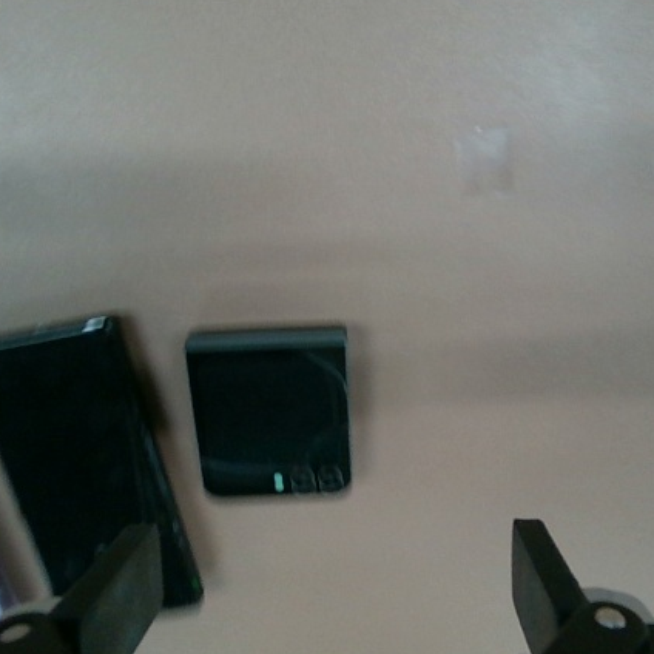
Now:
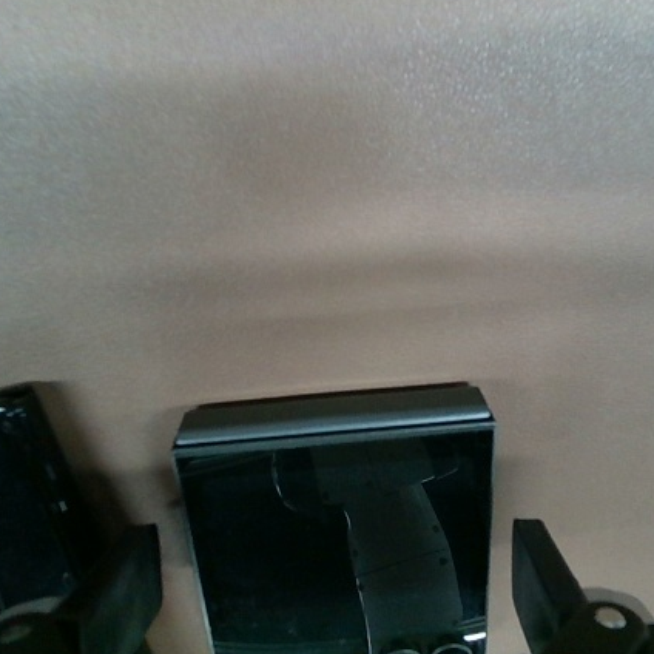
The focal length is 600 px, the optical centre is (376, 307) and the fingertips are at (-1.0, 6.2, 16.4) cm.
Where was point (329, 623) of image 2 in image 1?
[264, 451]
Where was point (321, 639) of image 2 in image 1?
[259, 460]
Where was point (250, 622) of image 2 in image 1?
[221, 447]
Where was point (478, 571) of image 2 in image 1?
[340, 424]
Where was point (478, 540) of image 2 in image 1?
[342, 406]
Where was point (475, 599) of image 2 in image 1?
[343, 443]
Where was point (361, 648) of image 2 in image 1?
[280, 467]
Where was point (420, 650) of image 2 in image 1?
[312, 469]
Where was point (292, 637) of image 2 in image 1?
[244, 458]
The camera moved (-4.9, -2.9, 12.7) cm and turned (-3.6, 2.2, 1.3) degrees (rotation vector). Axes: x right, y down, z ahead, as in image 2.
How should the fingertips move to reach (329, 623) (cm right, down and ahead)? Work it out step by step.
Same point in image 1: (264, 451)
Lens distortion: small
Without the rotation = (264, 451) rotated by (3.6, -2.2, -1.3) degrees = (244, 415)
Parallax in y = 415 − 623 = -208 px
Pixels from centre = 415 − 307 = 108 px
Depth = (focal length × move down − pixels from centre × move ahead) ÷ parallax = (600 × (-2.9) − 108 × 12.7) ÷ (-208) = (-1740 − 1371.6) ÷ (-208) = -3111.6 ÷ (-208) = 15.0 cm
Right of the camera = (x − centre x) × depth ÷ focal length = (329 − 376) × 15.0 ÷ 600 = -1.2 cm
Down from the camera = (y − centre y) × depth ÷ focal length = (623 − 307) × 15.0 ÷ 600 = 7.9 cm
From the fingertips = (right, down, depth) − fingertips = (-1.2, 7.9, 15.0) − (-1.0, 6.2, 16.4) = (-0.2, 1.7, -1.4) cm
Would closing now pinch that exact spot? maybe
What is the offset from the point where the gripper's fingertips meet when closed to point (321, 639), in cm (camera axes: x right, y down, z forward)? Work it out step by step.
Same point in image 1: (259, 460)
Lens distortion: small
Without the rotation = (259, 460) rotated by (3.6, -2.2, -1.3) degrees = (240, 424)
Parallax in y = 424 − 639 = -215 px
Pixels from centre = 424 − 307 = 117 px
Depth = (focal length × move down − pixels from centre × move ahead) ÷ parallax = (600 × (-2.9) − 117 × 12.7) ÷ (-215) = (-1740 − 1485.9) ÷ (-215) = -3225.9 ÷ (-215) = 15.0 cm
Right of the camera = (x − centre x) × depth ÷ focal length = (321 − 376) × 15.0 ÷ 600 = -1.4 cm
Down from the camera = (y − centre y) × depth ÷ focal length = (639 − 307) × 15.0 ÷ 600 = 8.3 cm
From the fingertips = (right, down, depth) − fingertips = (-1.4, 8.3, 15.0) − (-1.0, 6.2, 16.4) = (-0.4, 2.1, -1.4) cm
Would closing now pinch that exact spot? no
